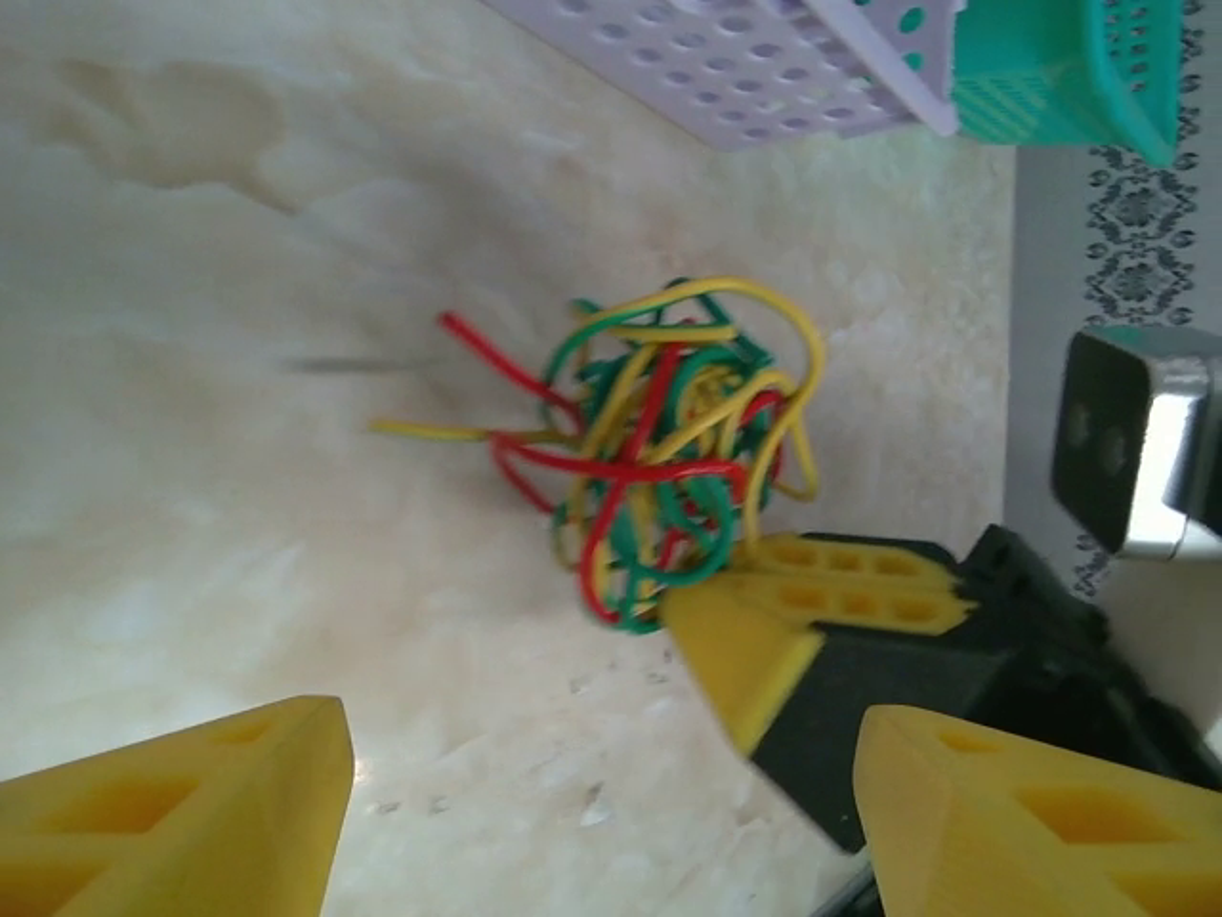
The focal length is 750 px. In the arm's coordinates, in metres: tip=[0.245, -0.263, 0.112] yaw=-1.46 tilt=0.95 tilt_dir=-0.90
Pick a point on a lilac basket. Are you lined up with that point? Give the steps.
Lilac basket: pixel (745, 71)
Spot straight below the gripper: (248, 621)
Gap right in the picture: about 0.119 m
Gap up in the picture: about 0.146 m
Picture right, in the arm's axes = (cos(yaw), sin(yaw)) = (cos(-1.46), sin(-1.46)) = (0.111, -0.994)
Picture up, in the arm's axes = (-sin(yaw), cos(yaw)) = (0.994, 0.111)
Move = gap right * picture right + gap up * picture up = 0.119 * (0.111, -0.994) + 0.146 * (0.994, 0.111) = (0.158, -0.102) m
Goal = tip + move = (0.245, -0.263) + (0.158, -0.102) = (0.403, -0.365) m
Distance to move = sqrt(0.158^2 + (-0.102)^2) = 0.188 m
Lined up (within 0.02 m)? 0.188 >= 0.02, so no
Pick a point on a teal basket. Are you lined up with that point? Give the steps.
Teal basket: pixel (1051, 71)
Spot straight below the gripper: (248, 621)
Gap right in the picture: about 0.288 m
Gap up in the picture: about 0.196 m
Picture right, in the arm's axes = (cos(yaw), sin(yaw)) = (cos(-1.46), sin(-1.46)) = (0.111, -0.994)
Picture up, in the arm's axes = (-sin(yaw), cos(yaw)) = (0.994, 0.111)
Move = gap right * picture right + gap up * picture up = 0.288 * (0.111, -0.994) + 0.196 * (0.994, 0.111) = (0.227, -0.265) m
Goal = tip + move = (0.245, -0.263) + (0.227, -0.265) = (0.472, -0.528) m
Distance to move = sqrt(0.227^2 + (-0.265)^2) = 0.349 m
Lined up (within 0.02 m)? 0.349 >= 0.02, so no
